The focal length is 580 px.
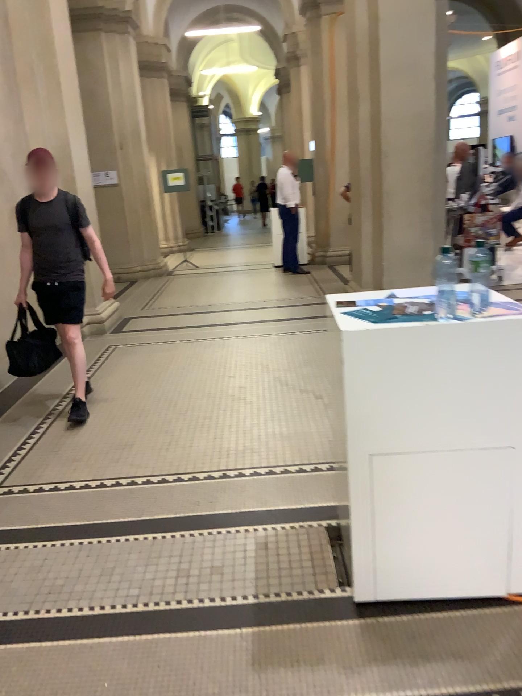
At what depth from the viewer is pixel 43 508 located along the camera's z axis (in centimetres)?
281

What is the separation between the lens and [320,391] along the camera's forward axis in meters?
4.05

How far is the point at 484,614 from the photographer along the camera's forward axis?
191cm

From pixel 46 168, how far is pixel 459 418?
3.14 metres

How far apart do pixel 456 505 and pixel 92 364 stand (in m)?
3.73

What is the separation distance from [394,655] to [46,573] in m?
1.38

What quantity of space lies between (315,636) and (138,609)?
2.10 feet

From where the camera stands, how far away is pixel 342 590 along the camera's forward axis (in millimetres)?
2086

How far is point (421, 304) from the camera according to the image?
1.96 metres

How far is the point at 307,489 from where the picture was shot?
2779mm

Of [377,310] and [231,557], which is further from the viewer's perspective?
[231,557]

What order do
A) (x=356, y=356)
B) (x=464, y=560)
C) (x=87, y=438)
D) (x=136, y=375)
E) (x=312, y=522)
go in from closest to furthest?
(x=356, y=356), (x=464, y=560), (x=312, y=522), (x=87, y=438), (x=136, y=375)

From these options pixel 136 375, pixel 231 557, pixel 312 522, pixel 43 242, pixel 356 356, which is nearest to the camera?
pixel 356 356

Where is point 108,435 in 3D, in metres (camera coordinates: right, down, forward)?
(-0.94, 0.59, 3.58)

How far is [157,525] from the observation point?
8.51ft

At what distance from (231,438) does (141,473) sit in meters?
0.59

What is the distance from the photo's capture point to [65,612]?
209 cm

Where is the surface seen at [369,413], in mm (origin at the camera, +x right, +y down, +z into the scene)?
(340, 225, 1787)

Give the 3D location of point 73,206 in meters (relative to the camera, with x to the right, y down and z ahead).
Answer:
(-1.24, -0.89, 3.83)

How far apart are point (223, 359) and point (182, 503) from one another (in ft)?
7.36

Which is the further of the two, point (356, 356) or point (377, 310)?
point (377, 310)

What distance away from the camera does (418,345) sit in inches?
68.0
